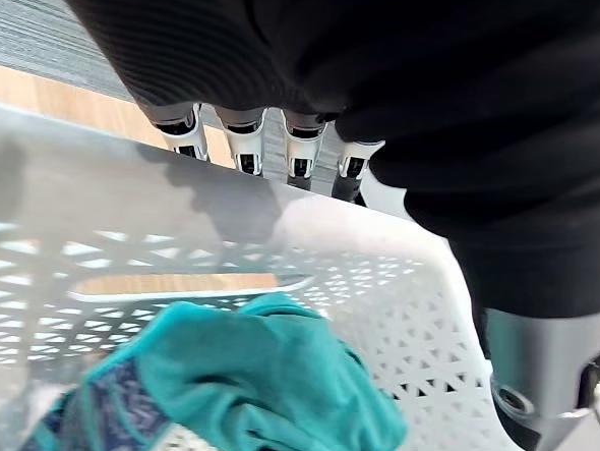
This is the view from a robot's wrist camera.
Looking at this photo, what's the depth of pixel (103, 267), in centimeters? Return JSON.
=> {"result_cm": 11.9}
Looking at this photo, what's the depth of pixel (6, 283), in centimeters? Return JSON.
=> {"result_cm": 11.4}
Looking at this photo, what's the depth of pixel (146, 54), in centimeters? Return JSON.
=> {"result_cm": 6.9}
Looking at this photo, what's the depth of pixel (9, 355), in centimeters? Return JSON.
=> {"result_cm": 15.7}
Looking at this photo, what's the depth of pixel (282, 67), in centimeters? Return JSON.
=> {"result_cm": 6.3}
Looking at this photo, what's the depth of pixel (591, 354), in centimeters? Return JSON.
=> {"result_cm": 5.6}
